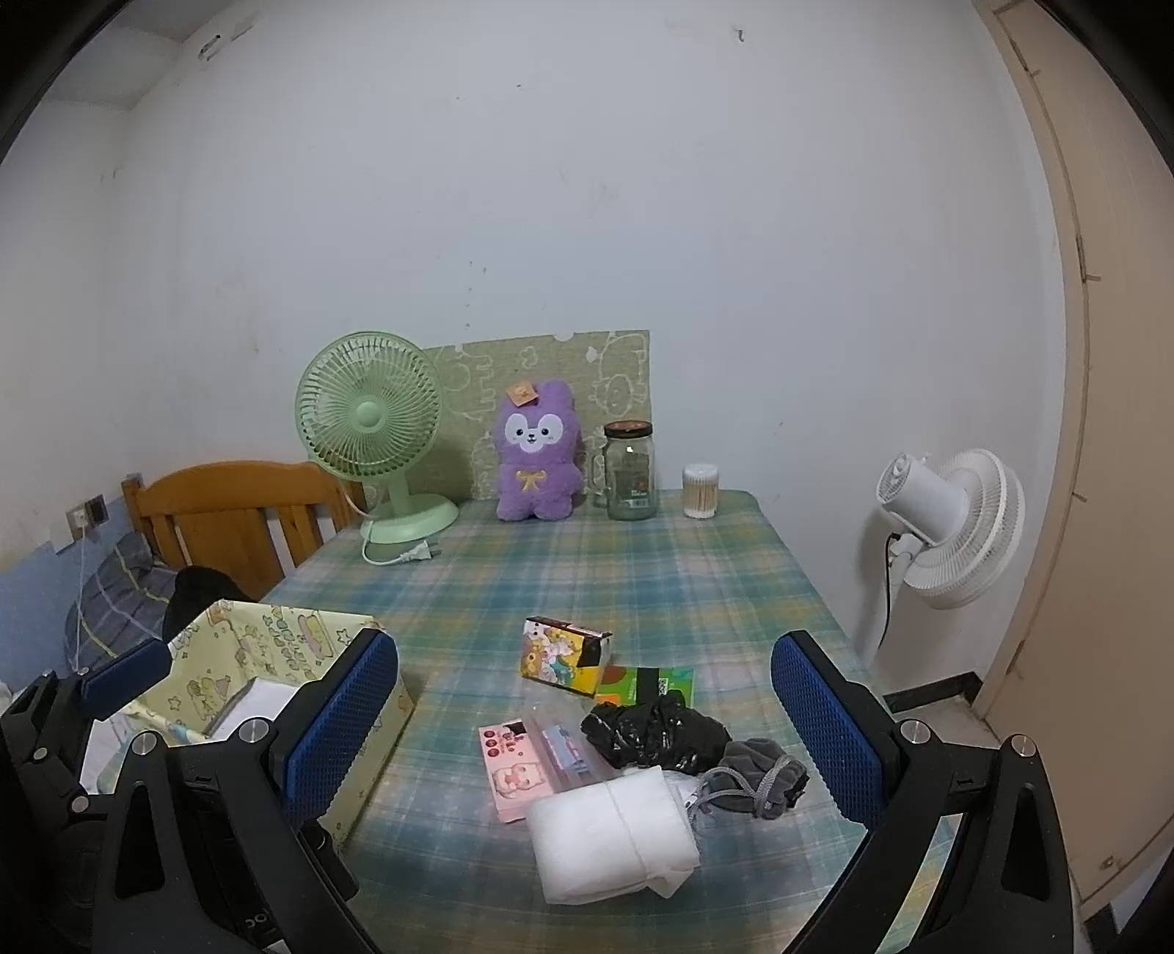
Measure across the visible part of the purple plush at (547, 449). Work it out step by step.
Physical size: about 12.1 cm
Endpoints: (498, 452), (575, 448)
Apparent size = sqrt((575 - 498)^2 + (452 - 448)^2) = 77 px
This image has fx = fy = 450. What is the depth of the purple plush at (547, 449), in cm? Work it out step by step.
Depth = focal length * physical size / apparent size = 450 * 12.1 / 77 = 70.7 cm
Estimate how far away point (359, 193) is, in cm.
61.1
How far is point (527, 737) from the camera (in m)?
0.302
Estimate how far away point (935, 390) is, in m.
0.674
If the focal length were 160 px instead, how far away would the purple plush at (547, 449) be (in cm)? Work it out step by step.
Depth = focal length * physical size / apparent size = 160 * 12.1 / 77 = 25.1 cm
